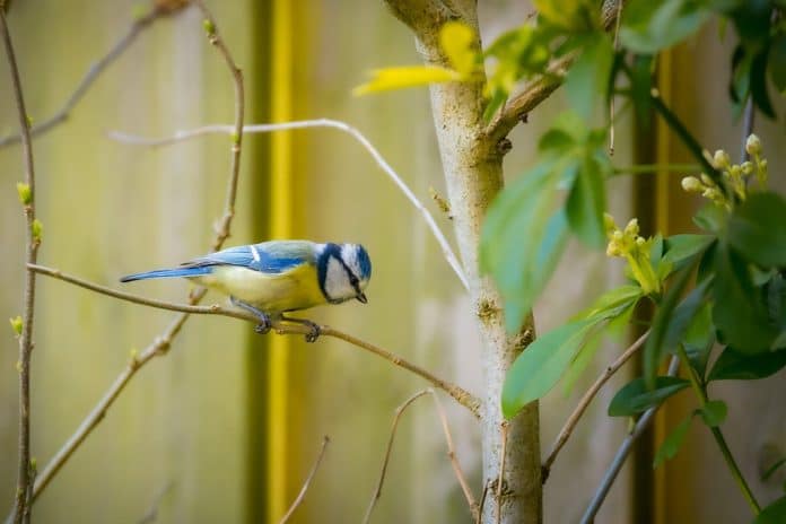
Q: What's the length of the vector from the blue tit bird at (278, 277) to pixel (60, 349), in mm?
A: ~213mm
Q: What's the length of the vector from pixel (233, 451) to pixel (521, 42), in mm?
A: ~445mm
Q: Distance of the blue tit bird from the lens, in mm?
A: ~632mm
